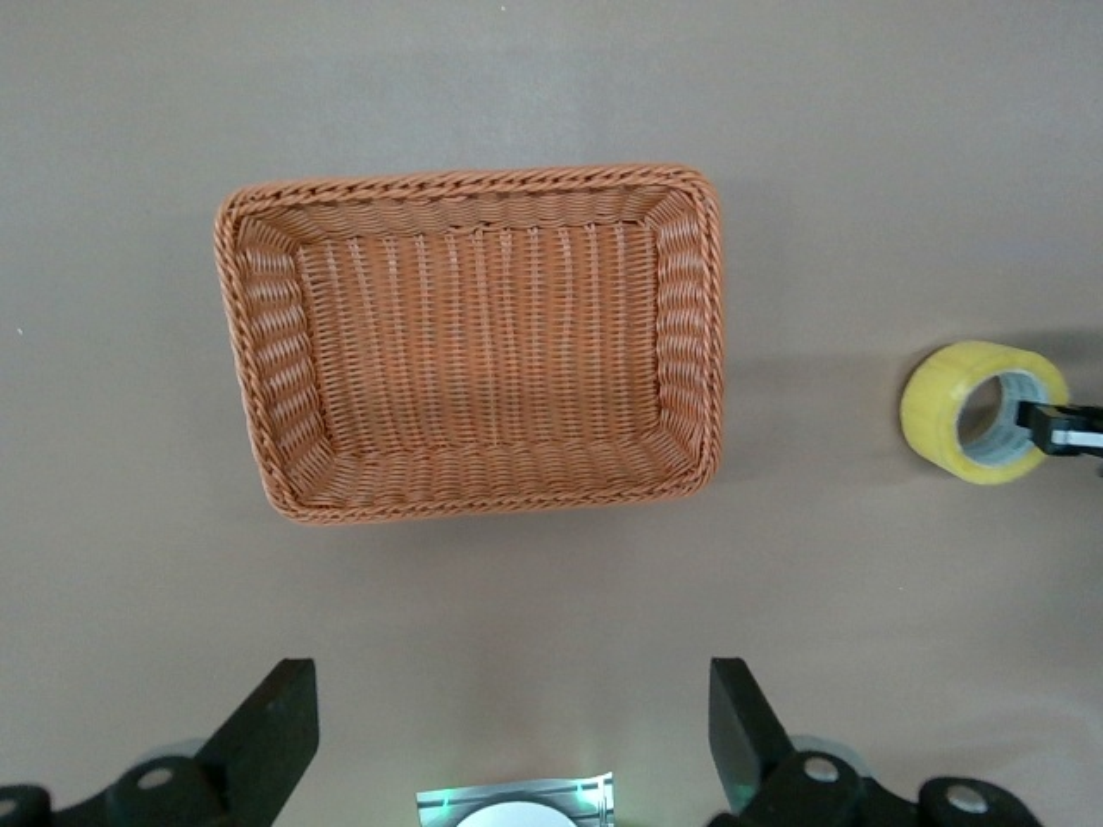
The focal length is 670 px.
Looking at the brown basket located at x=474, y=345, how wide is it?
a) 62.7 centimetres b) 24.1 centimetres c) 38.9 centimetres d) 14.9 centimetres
b)
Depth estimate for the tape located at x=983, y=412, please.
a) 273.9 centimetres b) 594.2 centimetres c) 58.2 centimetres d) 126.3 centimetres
c)
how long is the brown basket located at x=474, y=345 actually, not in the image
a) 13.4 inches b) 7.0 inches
a)
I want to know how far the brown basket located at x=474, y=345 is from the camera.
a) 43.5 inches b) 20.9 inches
b)
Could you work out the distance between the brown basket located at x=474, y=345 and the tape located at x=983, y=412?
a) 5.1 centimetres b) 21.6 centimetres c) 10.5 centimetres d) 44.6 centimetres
d)
